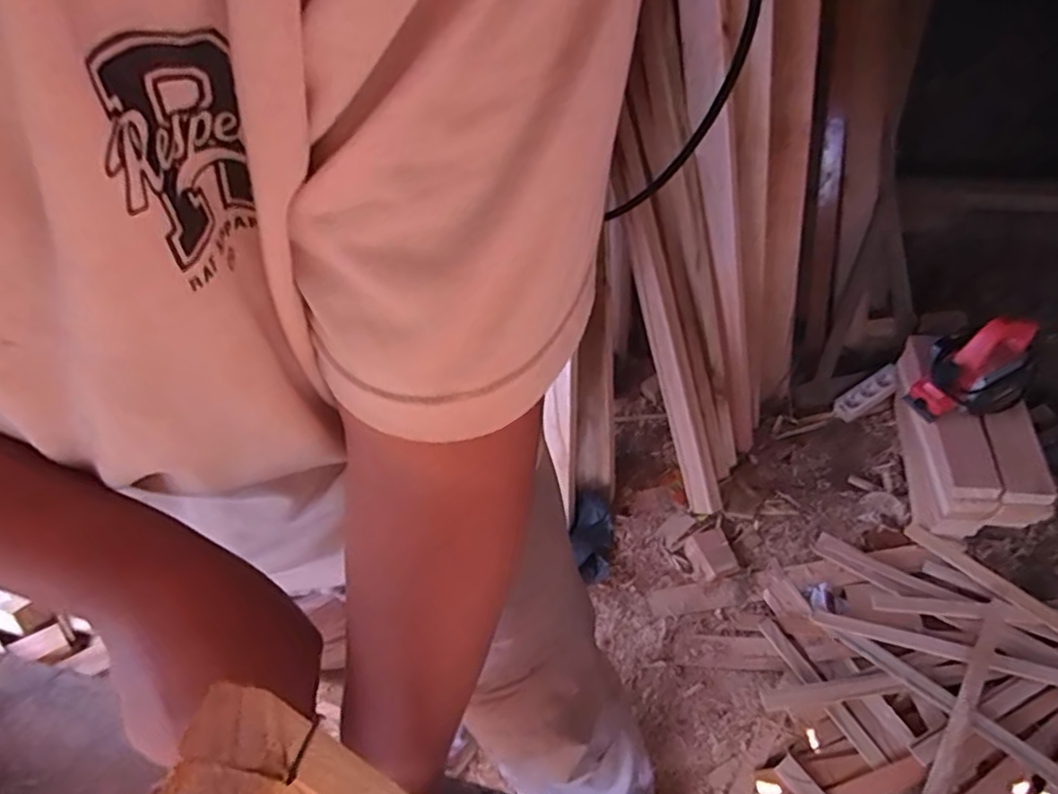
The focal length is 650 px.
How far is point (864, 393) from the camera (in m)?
1.500
